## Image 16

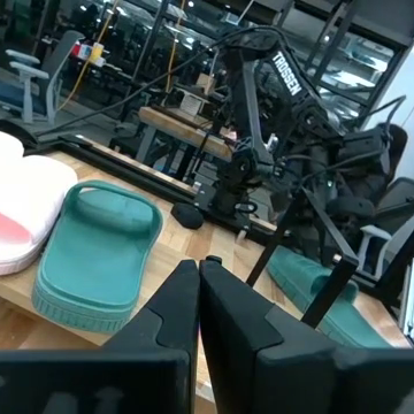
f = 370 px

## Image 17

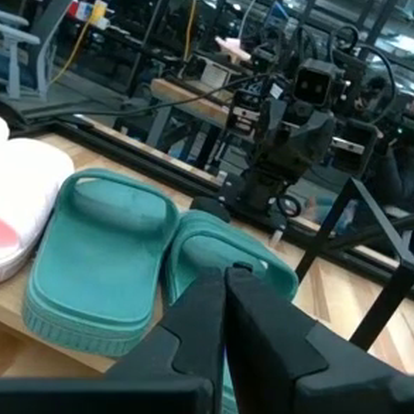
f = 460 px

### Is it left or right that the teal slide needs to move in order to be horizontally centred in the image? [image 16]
right

